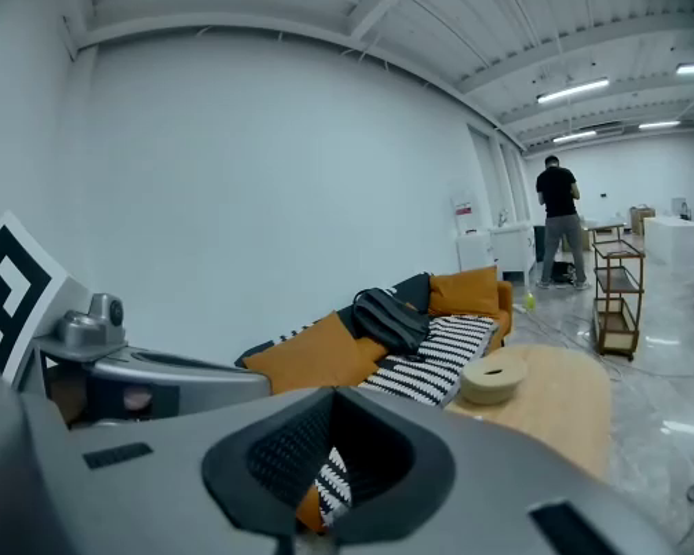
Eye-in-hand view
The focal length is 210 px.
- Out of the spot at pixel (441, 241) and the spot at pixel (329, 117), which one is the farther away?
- the spot at pixel (441, 241)
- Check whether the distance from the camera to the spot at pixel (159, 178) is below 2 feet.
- no
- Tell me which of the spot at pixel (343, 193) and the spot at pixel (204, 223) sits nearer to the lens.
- the spot at pixel (204, 223)
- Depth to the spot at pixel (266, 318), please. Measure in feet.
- 3.3 feet
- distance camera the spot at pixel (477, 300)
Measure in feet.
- 4.3 feet
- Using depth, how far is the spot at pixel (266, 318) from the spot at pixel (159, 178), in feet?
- 3.0 feet
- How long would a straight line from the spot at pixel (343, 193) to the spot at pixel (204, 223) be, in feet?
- 2.8 feet
